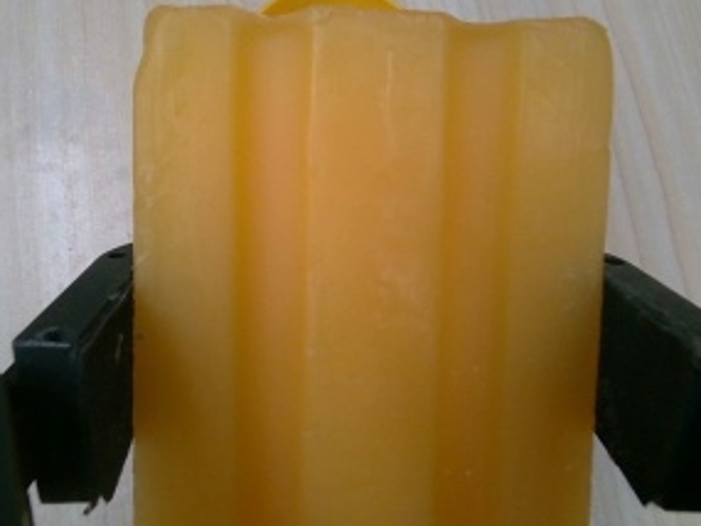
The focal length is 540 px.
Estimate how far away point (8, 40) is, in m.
0.21
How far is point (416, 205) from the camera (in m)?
0.07
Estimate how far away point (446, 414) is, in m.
0.07
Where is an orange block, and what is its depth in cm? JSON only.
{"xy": [372, 269], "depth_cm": 7.3}
